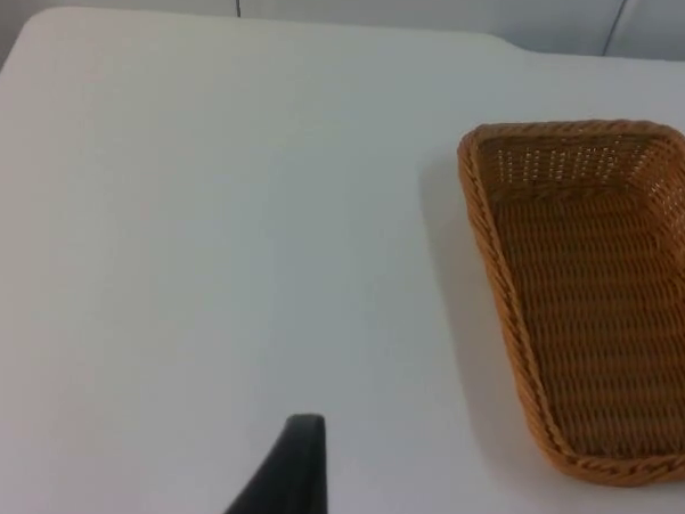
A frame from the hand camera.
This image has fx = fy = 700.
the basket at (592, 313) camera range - 521 millimetres
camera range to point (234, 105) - 656 millimetres
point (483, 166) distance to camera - 565 millimetres
